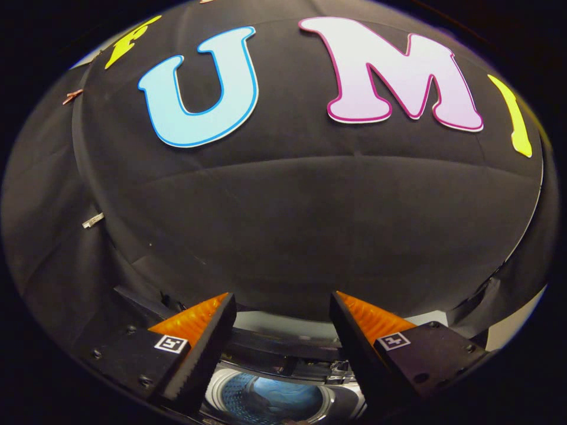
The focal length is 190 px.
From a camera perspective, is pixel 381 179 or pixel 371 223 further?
pixel 371 223

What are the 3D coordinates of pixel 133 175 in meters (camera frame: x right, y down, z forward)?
(-0.461, -0.137, 0.456)

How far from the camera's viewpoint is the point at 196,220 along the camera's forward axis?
49.6cm

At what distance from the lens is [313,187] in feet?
1.248

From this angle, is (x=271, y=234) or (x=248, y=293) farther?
(x=248, y=293)

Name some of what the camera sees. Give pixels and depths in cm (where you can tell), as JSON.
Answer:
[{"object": "washing machine", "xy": [279, 398]}, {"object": "black cloth wall", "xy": [314, 224], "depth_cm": 42.7}]

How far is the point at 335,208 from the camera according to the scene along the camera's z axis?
395 millimetres

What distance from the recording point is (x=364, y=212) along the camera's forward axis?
1.260 ft

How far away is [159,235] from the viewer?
1.898 ft

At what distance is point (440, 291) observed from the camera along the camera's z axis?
454 mm

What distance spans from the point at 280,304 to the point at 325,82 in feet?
2.533

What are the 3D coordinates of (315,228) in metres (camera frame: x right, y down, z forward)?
(0.073, 0.042, 0.432)

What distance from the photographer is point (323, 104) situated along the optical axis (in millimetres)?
289

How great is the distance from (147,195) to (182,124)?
0.282 metres

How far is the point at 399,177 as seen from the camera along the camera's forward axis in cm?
32.6

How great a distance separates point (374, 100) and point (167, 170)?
498 millimetres

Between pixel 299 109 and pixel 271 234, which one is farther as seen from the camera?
pixel 271 234

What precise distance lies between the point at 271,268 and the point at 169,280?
568 millimetres
